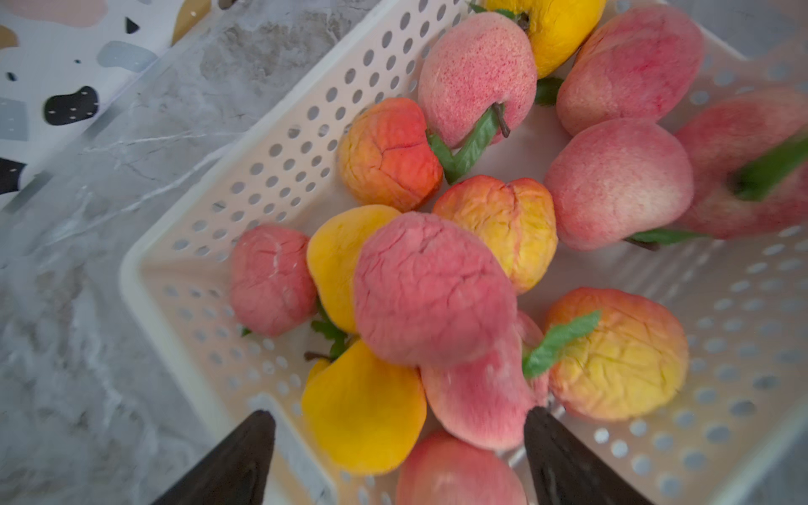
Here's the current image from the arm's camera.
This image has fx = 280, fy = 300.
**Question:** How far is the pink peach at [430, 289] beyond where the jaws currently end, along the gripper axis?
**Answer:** Around 1.7 centimeters to go.

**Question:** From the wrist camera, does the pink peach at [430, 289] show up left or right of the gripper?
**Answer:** Easy: right.

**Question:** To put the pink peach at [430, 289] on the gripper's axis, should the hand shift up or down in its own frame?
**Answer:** You'd move up.

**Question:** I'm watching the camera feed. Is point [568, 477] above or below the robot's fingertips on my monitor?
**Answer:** Point [568, 477] appears below the robot's fingertips in the frame.

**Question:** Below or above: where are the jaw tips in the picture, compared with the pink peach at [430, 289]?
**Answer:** In the picture, the jaw tips are below the pink peach at [430, 289].

